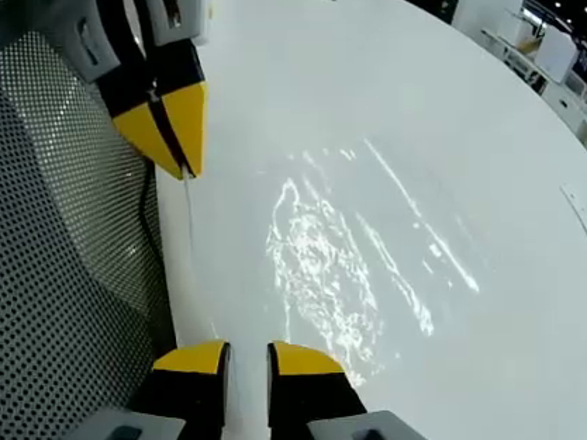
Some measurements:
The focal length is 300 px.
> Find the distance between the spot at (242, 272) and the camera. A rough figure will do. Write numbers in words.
One hundred seventy-three millimetres.
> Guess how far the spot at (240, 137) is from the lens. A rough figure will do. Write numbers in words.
Two hundred forty-one millimetres.
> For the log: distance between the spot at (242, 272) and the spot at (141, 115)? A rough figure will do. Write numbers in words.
One hundred five millimetres.
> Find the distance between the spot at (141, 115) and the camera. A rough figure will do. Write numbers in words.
One hundred twenty-two millimetres.
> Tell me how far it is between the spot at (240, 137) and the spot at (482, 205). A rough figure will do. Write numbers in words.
Two hundred forty-nine millimetres.
